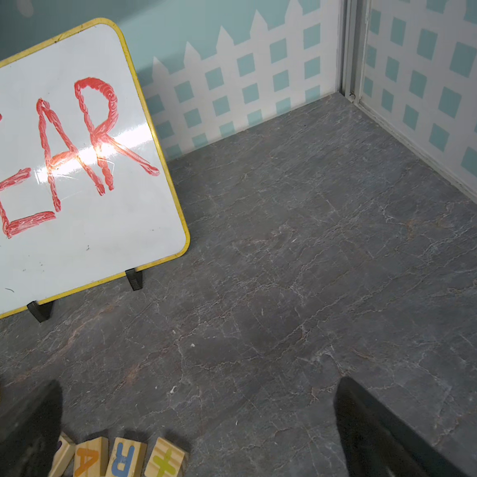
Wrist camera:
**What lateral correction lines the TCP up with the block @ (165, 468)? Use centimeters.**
3.1 cm left.

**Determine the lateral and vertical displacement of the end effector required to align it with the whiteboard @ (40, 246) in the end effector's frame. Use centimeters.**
22.2 cm left, then 9.0 cm down.

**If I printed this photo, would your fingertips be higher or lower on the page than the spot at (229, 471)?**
Higher.

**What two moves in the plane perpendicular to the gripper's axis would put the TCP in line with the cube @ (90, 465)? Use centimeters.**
10.6 cm left, then 21.2 cm down.

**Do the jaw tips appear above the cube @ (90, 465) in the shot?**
Yes.

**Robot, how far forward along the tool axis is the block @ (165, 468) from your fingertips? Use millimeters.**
75 mm.

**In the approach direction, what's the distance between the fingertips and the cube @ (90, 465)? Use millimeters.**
88 mm.

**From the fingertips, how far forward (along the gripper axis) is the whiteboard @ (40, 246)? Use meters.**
0.278 m.

